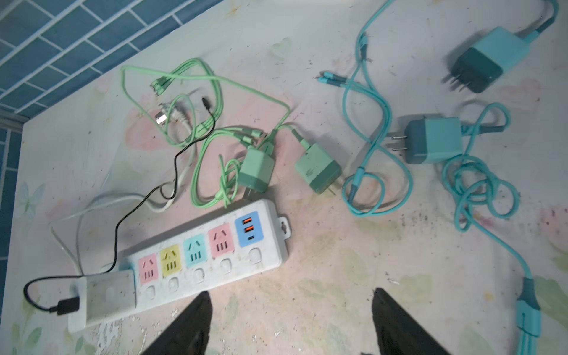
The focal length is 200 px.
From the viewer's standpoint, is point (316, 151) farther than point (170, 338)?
Yes

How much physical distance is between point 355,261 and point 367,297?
36 mm

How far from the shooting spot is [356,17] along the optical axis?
282 mm

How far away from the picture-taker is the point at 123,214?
36.2cm

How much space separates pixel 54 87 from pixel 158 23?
33.6 cm

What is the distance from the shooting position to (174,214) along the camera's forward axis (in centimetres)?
32.5

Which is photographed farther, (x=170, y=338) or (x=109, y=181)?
(x=109, y=181)

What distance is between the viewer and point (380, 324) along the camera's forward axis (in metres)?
0.083

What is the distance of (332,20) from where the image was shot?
0.960 feet

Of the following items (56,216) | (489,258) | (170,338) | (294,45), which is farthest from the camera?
(56,216)

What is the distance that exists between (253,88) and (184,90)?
0.144 metres

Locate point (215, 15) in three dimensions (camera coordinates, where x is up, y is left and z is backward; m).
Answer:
(0.295, 0.137, -0.371)

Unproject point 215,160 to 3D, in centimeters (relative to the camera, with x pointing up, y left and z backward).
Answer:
(3.6, 11.7, -31.7)

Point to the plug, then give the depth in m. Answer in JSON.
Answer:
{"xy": [107, 292], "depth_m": 0.255}

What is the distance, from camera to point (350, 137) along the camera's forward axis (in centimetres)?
25.7

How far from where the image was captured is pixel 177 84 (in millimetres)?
373

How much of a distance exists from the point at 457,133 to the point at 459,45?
116 mm

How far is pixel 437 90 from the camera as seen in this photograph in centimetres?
23.5

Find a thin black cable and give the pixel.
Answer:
(66, 305)

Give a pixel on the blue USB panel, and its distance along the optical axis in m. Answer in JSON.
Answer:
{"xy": [248, 231], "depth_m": 0.246}
